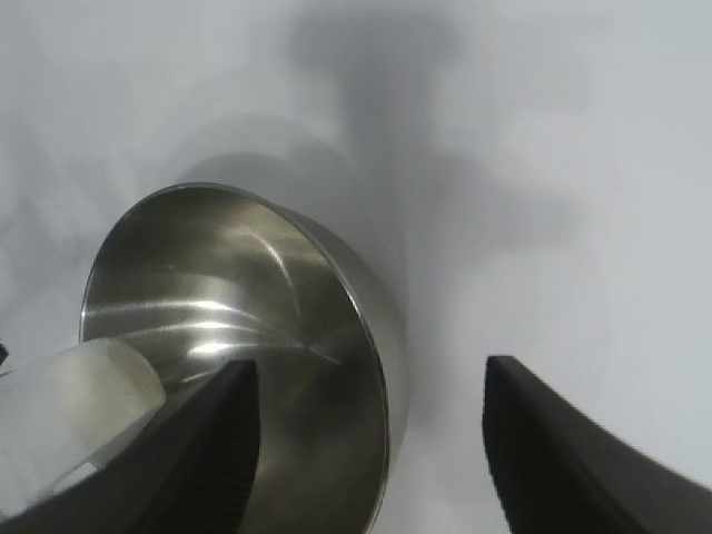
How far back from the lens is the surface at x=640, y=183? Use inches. Approximately 7.1 in.
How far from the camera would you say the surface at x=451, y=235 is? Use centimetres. Approximately 20.7 cm.
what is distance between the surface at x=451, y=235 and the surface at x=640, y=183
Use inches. Approximately 2.5 in.
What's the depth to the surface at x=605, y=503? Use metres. Approximately 0.068 m.
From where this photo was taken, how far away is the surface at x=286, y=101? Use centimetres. Approximately 23.4 cm.
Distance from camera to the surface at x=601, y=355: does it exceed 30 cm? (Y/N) N.
